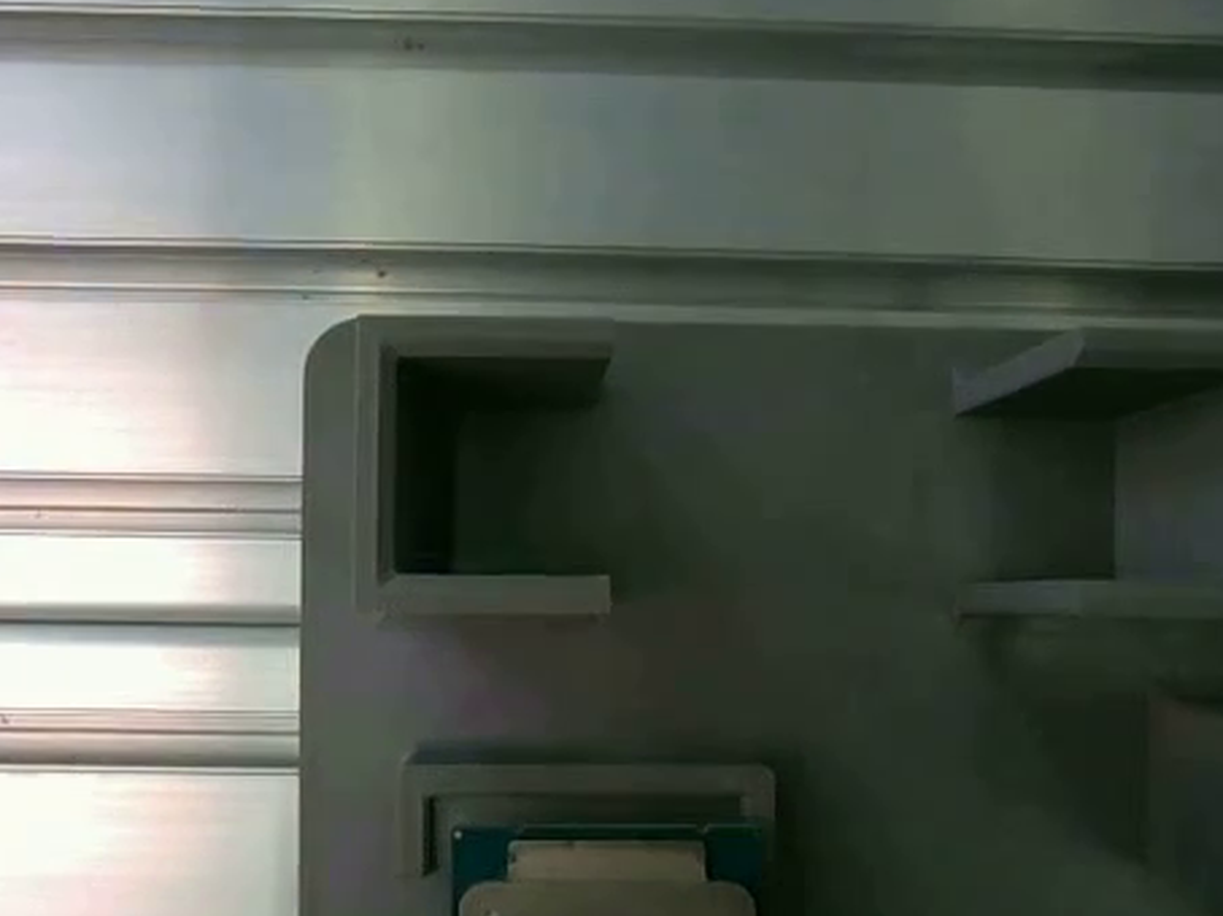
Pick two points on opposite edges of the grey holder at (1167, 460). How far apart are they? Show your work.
Real size: about 3.7 cm
Edge pixels: (1137, 331), (1137, 614)
Size in the image = 614 - 331 = 283 px
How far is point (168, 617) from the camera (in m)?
0.179
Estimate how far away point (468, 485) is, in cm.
17.4
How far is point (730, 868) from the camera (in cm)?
15.6
